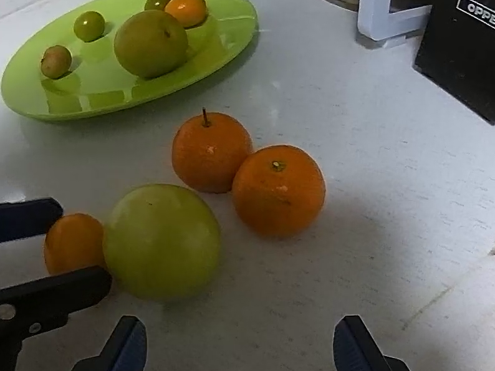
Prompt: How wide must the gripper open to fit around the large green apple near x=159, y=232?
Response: 4.6cm

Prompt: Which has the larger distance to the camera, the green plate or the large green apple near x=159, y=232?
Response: the green plate

